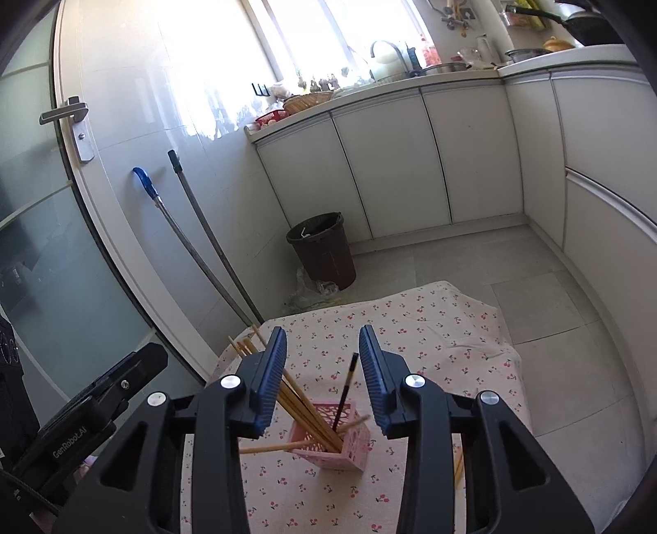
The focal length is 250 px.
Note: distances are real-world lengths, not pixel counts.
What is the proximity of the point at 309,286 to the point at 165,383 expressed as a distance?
740mm

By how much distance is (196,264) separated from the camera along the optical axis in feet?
2.303

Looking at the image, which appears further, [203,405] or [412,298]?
[412,298]

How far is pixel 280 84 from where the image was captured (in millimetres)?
1313

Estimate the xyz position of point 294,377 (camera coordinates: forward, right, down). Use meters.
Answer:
(0.458, -0.057, 0.204)

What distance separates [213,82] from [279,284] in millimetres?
1003

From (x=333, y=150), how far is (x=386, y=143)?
234mm

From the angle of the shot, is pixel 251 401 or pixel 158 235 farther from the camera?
pixel 158 235

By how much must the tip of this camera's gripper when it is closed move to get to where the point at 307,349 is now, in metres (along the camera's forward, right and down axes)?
(0.381, -0.035, 0.125)

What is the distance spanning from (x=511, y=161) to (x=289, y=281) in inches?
47.31

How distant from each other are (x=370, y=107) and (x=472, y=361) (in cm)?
98.5

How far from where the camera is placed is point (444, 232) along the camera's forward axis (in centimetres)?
112.4

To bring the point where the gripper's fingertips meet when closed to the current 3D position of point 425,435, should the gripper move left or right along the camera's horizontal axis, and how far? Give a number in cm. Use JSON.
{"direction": "right", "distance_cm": 2.6}

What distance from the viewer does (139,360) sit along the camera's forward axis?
114 millimetres

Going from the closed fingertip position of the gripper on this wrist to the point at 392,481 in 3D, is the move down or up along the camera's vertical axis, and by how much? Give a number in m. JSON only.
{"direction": "down", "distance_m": 0.239}

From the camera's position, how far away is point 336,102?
35.03 inches

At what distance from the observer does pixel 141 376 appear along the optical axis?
0.363 feet

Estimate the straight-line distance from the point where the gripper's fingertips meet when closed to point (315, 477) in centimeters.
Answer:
29.9

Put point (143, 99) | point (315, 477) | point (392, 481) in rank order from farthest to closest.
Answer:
1. point (143, 99)
2. point (315, 477)
3. point (392, 481)

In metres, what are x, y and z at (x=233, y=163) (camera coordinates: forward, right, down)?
(0.940, -0.380, -0.451)

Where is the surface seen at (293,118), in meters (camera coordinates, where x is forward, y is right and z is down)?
(0.966, -0.136, -0.676)

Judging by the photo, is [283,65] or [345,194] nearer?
[345,194]

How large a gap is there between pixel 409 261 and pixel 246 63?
1.466m

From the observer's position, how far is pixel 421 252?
1.143 meters

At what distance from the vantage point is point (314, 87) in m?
1.316

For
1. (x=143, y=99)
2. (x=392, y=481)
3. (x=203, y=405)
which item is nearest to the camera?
(x=203, y=405)

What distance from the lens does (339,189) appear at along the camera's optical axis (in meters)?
1.128
